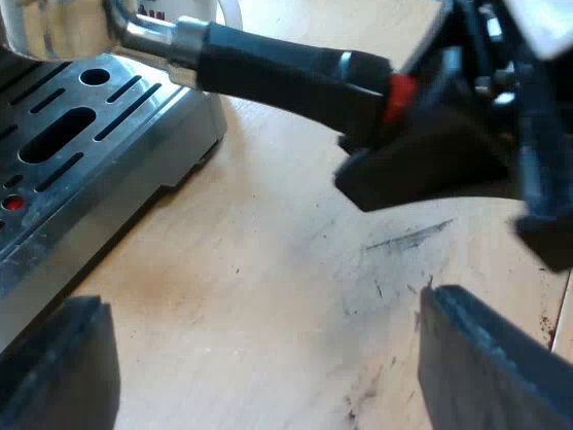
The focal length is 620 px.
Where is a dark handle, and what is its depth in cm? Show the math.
Position in the image: (333, 87)
Opposite edges: (203, 44), (383, 104)
Apparent size = √((383 − 203)² + (104 − 44)²) = 190 px
Actual size ≈ 6.9 cm
Distance from the camera = focal length × actual size / apparent size = 620 × 6.9 / 190 = 22.5 cm
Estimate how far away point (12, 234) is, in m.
0.31
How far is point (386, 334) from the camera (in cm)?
35.0
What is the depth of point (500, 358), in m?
0.09
